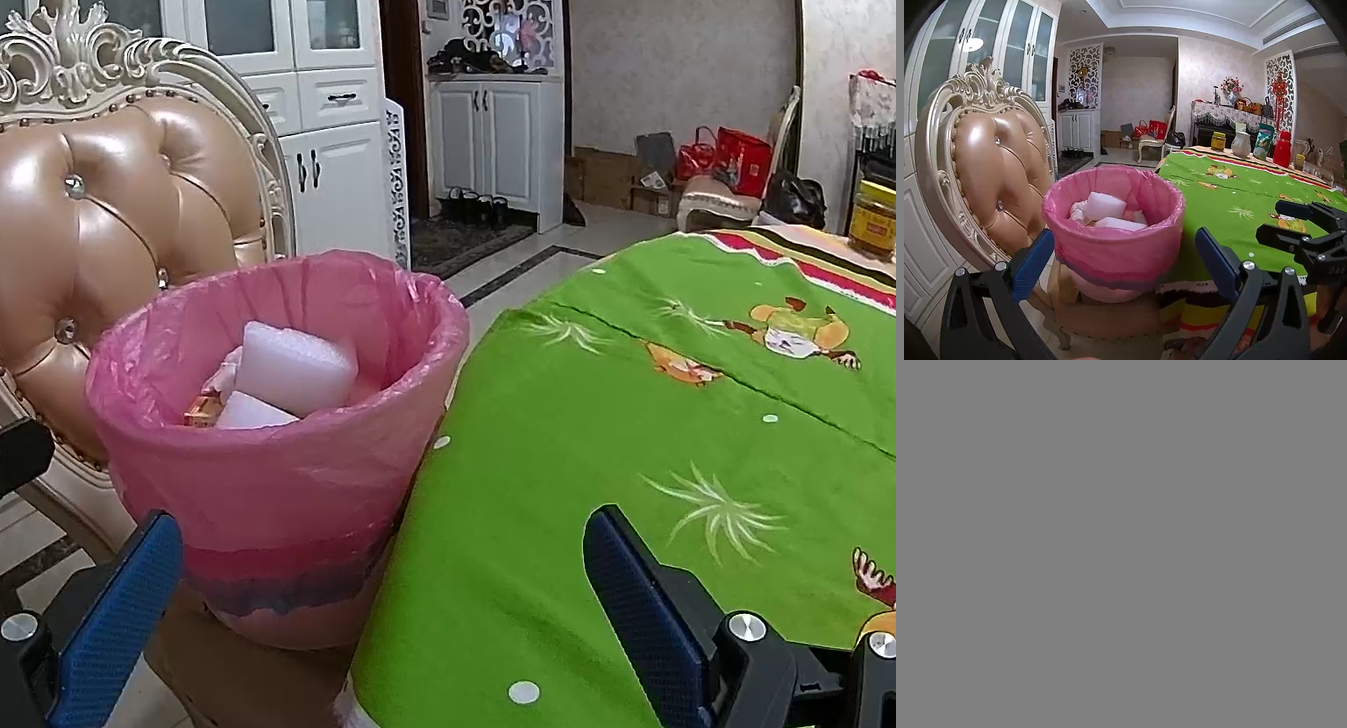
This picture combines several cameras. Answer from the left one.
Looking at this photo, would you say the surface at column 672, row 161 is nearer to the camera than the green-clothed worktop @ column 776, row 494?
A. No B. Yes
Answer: A
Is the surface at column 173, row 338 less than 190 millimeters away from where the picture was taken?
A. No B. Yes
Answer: A
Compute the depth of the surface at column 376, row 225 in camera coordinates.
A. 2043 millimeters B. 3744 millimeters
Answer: A
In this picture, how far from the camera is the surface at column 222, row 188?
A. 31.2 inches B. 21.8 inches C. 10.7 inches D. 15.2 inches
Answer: B
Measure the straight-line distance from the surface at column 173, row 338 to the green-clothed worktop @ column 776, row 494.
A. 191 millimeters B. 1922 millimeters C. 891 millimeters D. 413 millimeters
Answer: D
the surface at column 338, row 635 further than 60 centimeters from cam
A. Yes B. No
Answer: B
